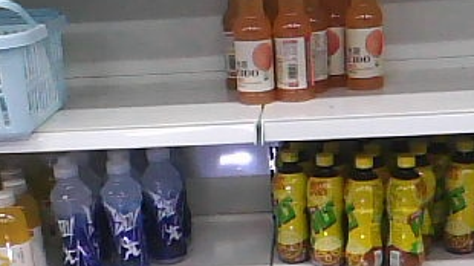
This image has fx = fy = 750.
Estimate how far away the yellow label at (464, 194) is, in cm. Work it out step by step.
Actual span ≈ 11.2 cm
Endpoints: (464, 164), (464, 234)
Span in pixels = 234 − 164 = 70 px
Depth = focal length × actual span / span in pixels = 750 × 11.2 / 70 = 120.0 cm
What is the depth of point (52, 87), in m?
1.249
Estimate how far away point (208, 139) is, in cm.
104.9
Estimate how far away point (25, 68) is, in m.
1.120
